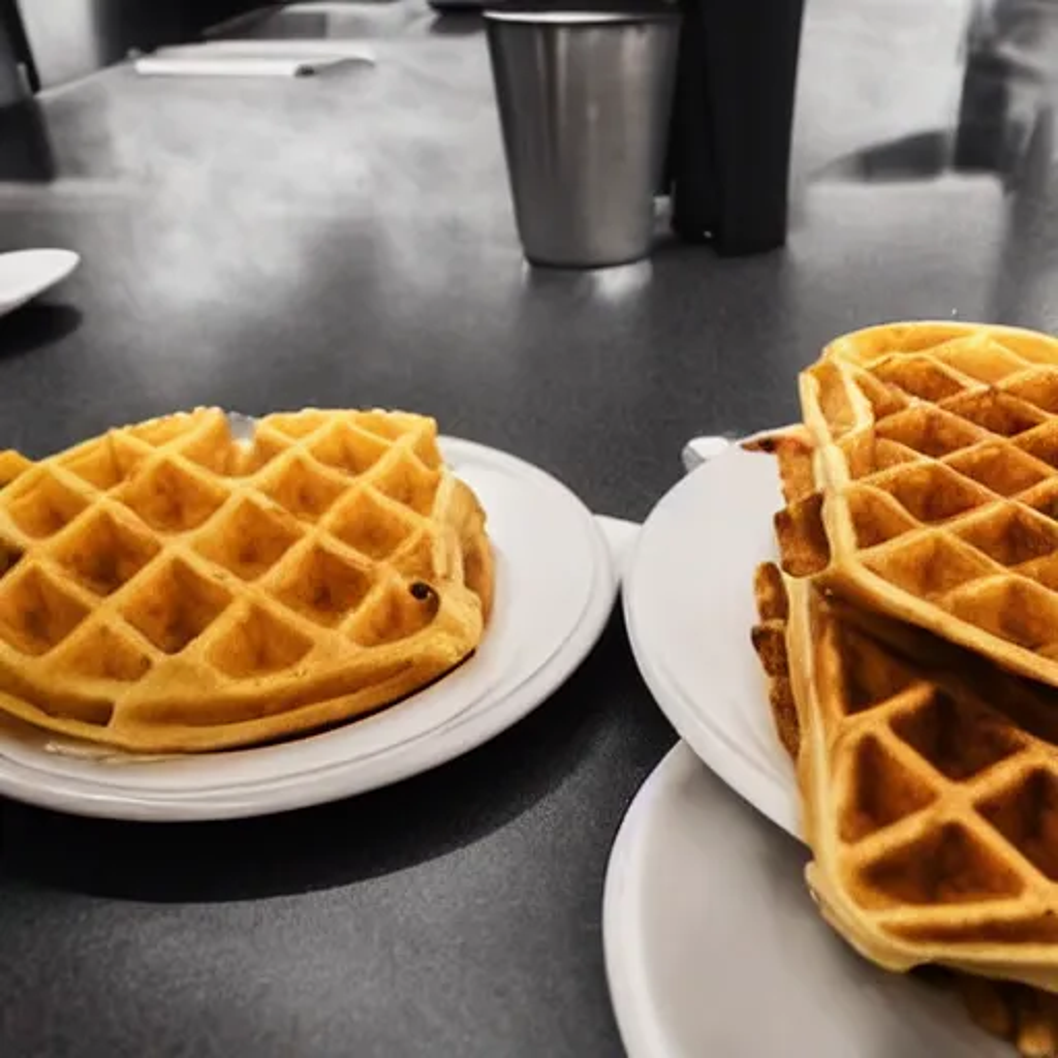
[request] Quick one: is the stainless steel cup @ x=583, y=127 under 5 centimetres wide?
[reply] No.
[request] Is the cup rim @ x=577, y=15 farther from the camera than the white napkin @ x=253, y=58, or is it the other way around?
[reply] The white napkin.
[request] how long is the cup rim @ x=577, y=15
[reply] 9.3 centimetres.
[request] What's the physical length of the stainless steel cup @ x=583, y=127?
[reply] 12.4 centimetres.
